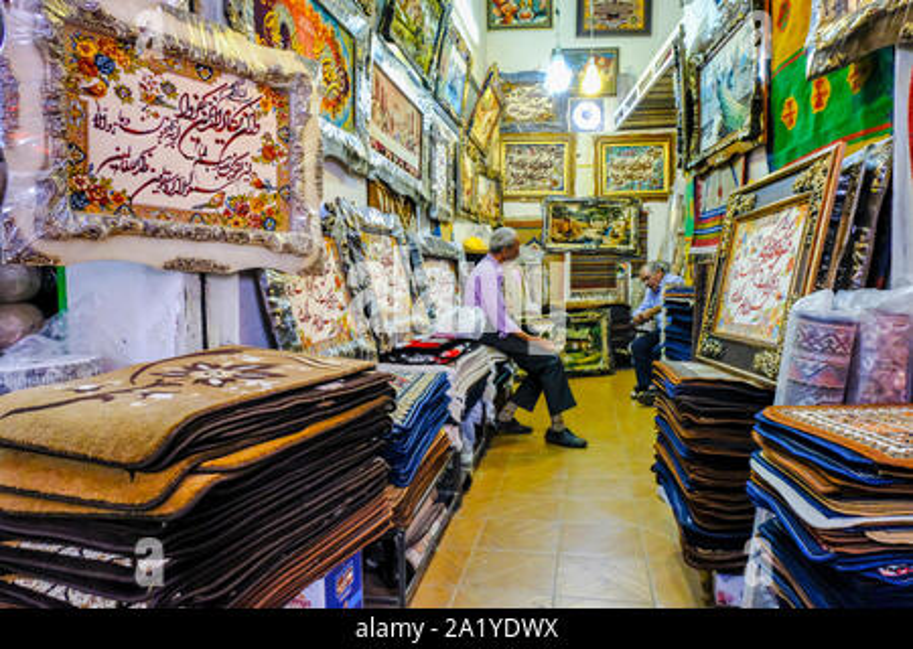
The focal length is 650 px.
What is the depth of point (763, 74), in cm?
253.4
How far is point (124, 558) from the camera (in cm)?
109.1
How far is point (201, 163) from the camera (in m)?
1.669
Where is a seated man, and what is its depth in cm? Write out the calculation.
Location: (520, 345)
Opposite edges: (492, 236), (558, 445)
Apparent size = sqrt((558 - 492)^2 + (445 - 236)^2) = 219 px
Actual size: about 141.2 cm
Depth = focal length * actual size / apparent size = 650 * 141.2 / 219 = 419.1 cm
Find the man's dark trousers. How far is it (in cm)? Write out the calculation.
Location: (536, 374)
Opposite edges: (496, 333), (569, 408)
Apparent size = sqrt((569 - 496)^2 + (408 - 333)^2) = 105 px
Actual size: about 68.1 cm
Depth = focal length * actual size / apparent size = 650 * 68.1 / 105 = 421.6 cm
